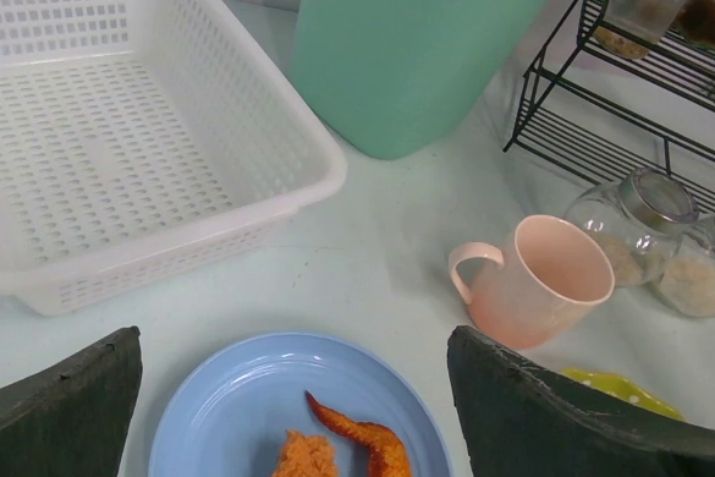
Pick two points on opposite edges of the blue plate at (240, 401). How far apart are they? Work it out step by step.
Real size ≈ 19.6 cm
Edges: (152, 449), (445, 449)
Size in the image = 445 − 152 = 293 px
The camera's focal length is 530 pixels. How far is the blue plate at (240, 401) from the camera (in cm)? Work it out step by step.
Distance from the camera = focal length × real size / size in the image = 530 × 19.6 / 293 = 35.5 cm
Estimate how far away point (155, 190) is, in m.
0.458
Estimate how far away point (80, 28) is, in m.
0.510
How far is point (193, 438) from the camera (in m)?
0.340
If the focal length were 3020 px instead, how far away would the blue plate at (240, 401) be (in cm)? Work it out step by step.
Distance from the camera = focal length × real size / size in the image = 3020 × 19.6 / 293 = 202.0 cm
